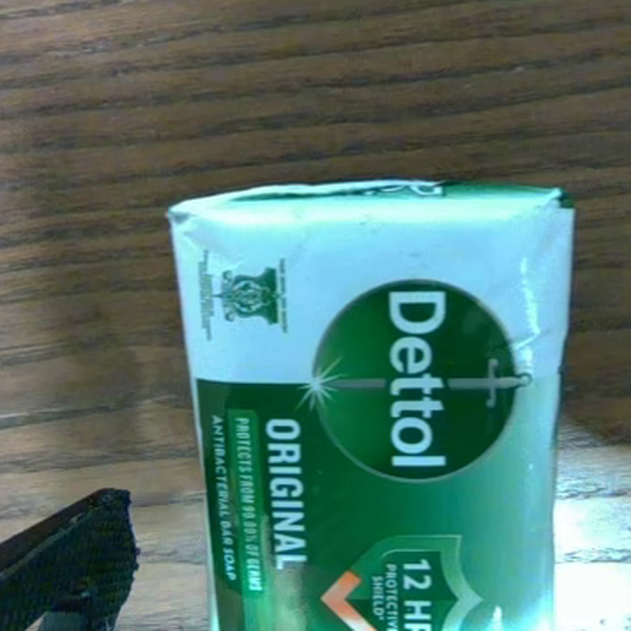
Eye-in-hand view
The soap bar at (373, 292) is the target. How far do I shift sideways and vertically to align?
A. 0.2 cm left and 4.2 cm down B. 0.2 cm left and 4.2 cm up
B
